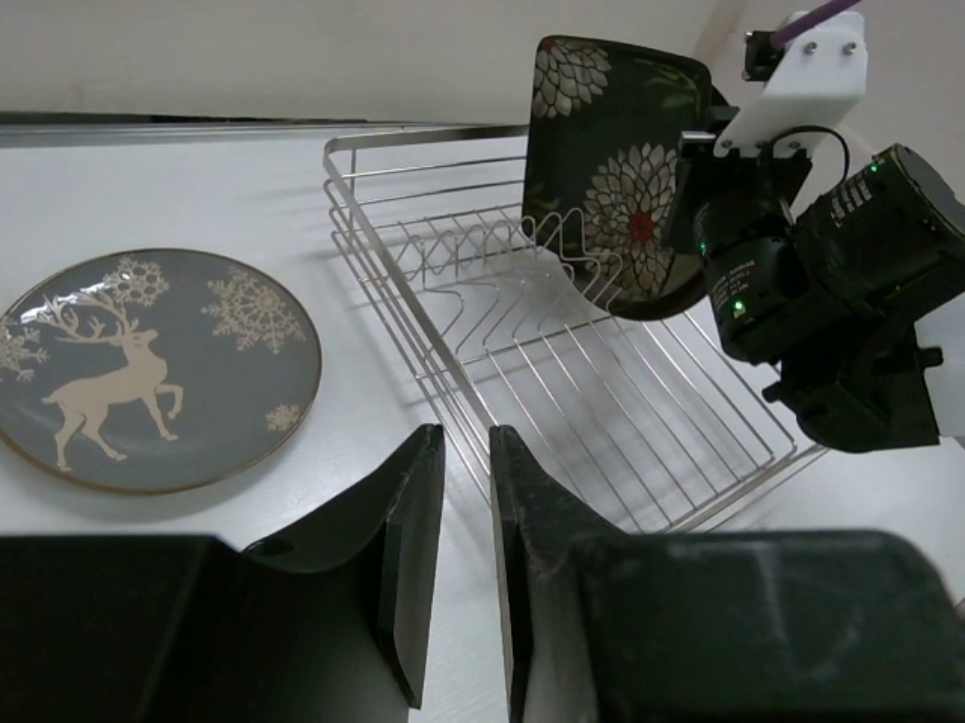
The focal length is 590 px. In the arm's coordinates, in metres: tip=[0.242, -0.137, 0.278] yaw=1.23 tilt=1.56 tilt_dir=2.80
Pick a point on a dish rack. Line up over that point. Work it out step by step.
Dish rack: pixel (631, 410)
Where the gripper would land: (346, 664)
Offset right in the image ≈ 0.225 m
Offset up in the image ≈ 0.227 m
Image right, in the arm's axes = (cos(yaw), sin(yaw)) = (cos(1.23), sin(1.23)) = (0.334, 0.942)
Image up, in the arm's axes = (-sin(yaw), cos(yaw)) = (-0.942, 0.334)
Move = offset right × image right + offset up × image up = 0.225 × (0.334, 0.942) + 0.227 × (-0.942, 0.334) = (-0.139, 0.288) m
Goal = tip + move = (0.242, -0.137) + (-0.139, 0.288) = (0.103, 0.151) m
Distance to move = √((-0.139)² + 0.288²) = 0.320 m
Lined up before moving (within 0.02 m)? 0.320 ≥ 0.02, so no
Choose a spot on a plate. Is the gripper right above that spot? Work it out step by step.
Plate: pixel (162, 368)
Where the gripper would land: (346, 664)
Offset right in the image ≈ -0.159 m
Offset up in the image ≈ 0.182 m
Image right, in the arm's axes = (cos(yaw), sin(yaw)) = (cos(1.23), sin(1.23)) = (0.334, 0.942)
Image up, in the arm's axes = (-sin(yaw), cos(yaw)) = (-0.942, 0.334)
Move = offset right × image right + offset up × image up = -0.159 × (0.334, 0.942) + 0.182 × (-0.942, 0.334) = (-0.225, -0.089) m
Goal = tip + move = (0.242, -0.137) + (-0.225, -0.089) = (0.017, -0.226) m
Distance to move = √((-0.225)² + (-0.089)²) = 0.242 m
Lined up (within 0.02 m)? 0.242 ≥ 0.02, so no
